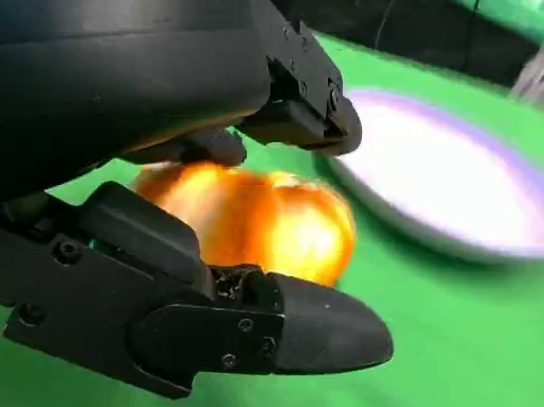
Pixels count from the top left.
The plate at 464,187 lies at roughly 32.6 centimetres from the camera.
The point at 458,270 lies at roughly 24.3 centimetres from the camera.
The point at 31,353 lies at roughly 13.8 centimetres from the camera.
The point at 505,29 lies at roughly 91.8 centimetres from the camera.
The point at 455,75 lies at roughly 98.6 centimetres from the camera.
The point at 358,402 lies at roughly 15.9 centimetres from the camera.
